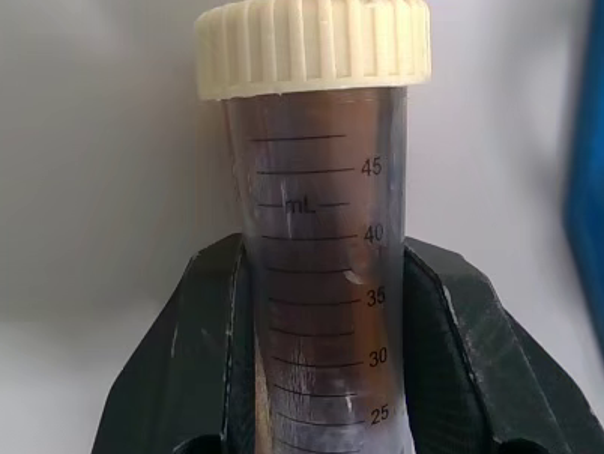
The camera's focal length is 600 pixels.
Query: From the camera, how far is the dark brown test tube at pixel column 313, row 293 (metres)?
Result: Approximately 0.084 m.
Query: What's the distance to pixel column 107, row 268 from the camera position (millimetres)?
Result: Approximately 98 mm.
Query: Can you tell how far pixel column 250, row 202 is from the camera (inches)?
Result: Approximately 3.4 in.
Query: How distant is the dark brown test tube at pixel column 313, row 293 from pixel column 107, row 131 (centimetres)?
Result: Approximately 4.2 cm.
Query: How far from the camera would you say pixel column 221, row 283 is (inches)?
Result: Approximately 3.1 in.
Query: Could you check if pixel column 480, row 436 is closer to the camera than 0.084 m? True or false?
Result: True.
